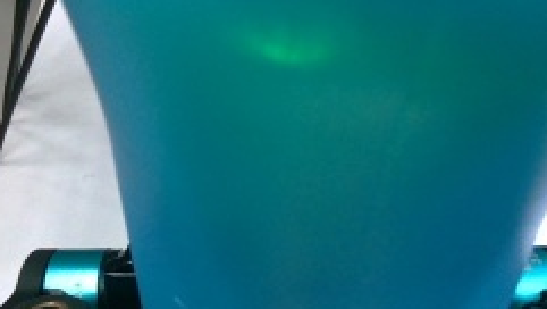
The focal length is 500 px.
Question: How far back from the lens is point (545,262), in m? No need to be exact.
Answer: The depth is 0.09 m.

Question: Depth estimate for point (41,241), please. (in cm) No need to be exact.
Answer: Its depth is about 27 cm.

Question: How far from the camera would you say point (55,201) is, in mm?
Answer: Around 293 mm.

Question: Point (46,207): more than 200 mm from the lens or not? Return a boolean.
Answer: True

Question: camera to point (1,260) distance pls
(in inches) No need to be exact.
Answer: Around 10 in.

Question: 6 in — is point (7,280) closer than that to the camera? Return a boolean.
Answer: False

